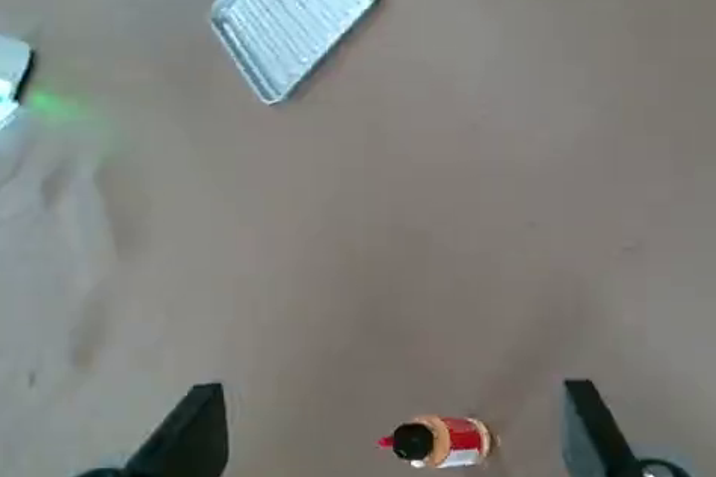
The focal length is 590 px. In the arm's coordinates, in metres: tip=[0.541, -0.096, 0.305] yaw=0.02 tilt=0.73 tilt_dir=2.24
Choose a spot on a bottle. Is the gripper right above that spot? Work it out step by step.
Bottle: at (431, 441)
Going straight down, the gripper lands at: (636, 427)
Error right in the image: about -0.113 m
Error up in the image: about -0.008 m
Image right, in the arm's axes = (cos(yaw), sin(yaw)) = (cos(0.02), sin(0.02)) = (1.000, 0.020)
Image up, in the arm's axes = (-sin(yaw), cos(yaw)) = (-0.020, 1.000)
Move = error right * image right + error up * image up = -0.113 * (1.000, 0.020) + (-0.008) * (-0.020, 1.000) = (-0.113, -0.010) m
Goal = tip + move = (0.541, -0.096) + (-0.113, -0.010) = (0.428, -0.106) m
Length of the move = sqrt((-0.113)^2 + (-0.010)^2) = 0.113 m
Lined up (within 0.02 m)? 0.113 >= 0.02, so no
